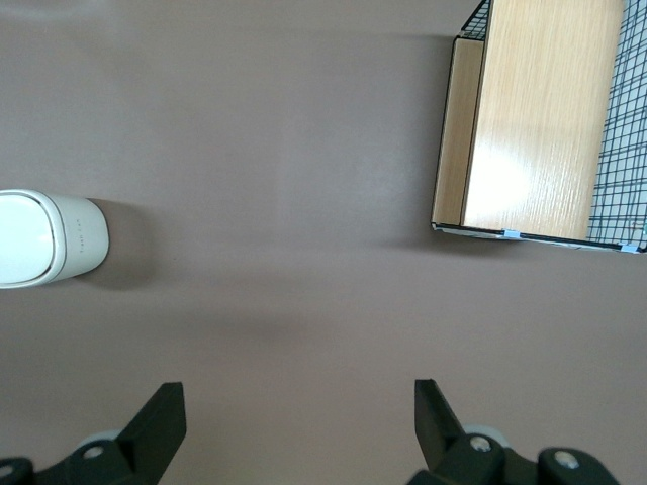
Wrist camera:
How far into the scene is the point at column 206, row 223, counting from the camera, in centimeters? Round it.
Looks like 63 centimeters.
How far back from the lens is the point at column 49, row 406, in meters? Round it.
It's 0.66 meters away.
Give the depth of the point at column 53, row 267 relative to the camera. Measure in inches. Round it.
20 inches, roughly.
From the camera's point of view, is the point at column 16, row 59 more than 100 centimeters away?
nope
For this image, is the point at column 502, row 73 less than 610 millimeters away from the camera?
yep
